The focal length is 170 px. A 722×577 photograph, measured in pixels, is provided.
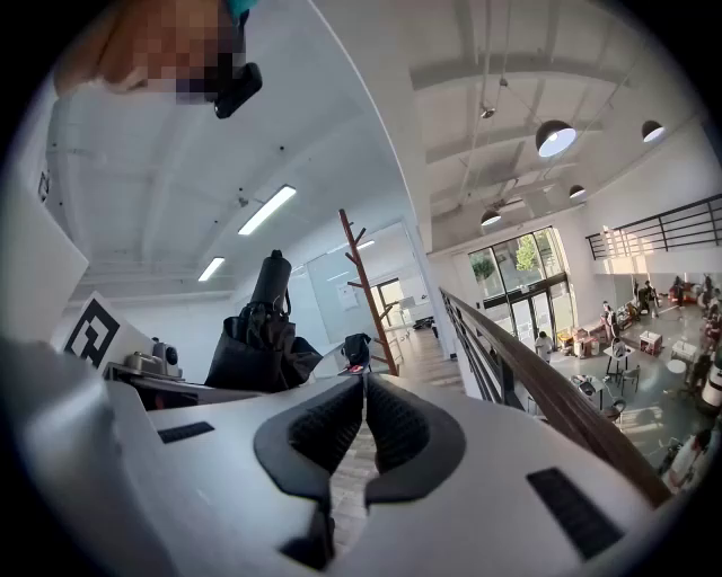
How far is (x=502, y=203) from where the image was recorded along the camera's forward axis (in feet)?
12.489

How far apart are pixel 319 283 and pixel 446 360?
285.3cm

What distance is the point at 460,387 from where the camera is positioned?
70.03 inches

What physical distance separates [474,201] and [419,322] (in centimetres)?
433.0

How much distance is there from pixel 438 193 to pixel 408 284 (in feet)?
8.859

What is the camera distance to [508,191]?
3.635 m

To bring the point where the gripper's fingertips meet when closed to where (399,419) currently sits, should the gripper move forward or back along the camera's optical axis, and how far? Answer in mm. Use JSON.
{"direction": "back", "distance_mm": 31}

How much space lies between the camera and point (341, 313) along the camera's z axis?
11.038 ft

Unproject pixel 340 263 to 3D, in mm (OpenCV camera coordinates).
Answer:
(-493, -511, 3314)

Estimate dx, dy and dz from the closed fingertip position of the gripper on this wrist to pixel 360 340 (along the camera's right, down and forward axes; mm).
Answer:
(-68, 767, 2524)

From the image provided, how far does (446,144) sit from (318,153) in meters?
2.404

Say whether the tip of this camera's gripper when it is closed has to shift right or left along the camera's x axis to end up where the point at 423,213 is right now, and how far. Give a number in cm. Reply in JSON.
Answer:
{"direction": "right", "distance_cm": 82.5}

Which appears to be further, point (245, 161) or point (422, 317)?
point (422, 317)

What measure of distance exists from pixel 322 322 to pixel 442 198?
454.8cm

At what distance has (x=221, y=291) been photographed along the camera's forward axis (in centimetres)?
446.8

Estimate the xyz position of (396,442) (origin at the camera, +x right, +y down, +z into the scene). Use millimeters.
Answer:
(17, 82, 72)

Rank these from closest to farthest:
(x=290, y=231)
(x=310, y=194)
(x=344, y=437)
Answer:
(x=344, y=437) < (x=310, y=194) < (x=290, y=231)

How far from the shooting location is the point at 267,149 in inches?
78.09

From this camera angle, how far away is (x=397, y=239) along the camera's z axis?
4.969m

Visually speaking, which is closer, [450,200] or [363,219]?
[363,219]

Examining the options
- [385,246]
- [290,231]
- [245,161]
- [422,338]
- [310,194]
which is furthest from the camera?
[385,246]

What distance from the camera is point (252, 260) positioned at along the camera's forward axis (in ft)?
14.219

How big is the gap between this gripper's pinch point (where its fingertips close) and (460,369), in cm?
257.6

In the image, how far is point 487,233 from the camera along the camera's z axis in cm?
457.2

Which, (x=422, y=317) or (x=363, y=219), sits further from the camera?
(x=422, y=317)

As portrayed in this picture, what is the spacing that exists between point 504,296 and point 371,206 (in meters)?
5.598

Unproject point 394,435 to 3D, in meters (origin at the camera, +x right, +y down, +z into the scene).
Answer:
(0.016, 0.080, 0.075)
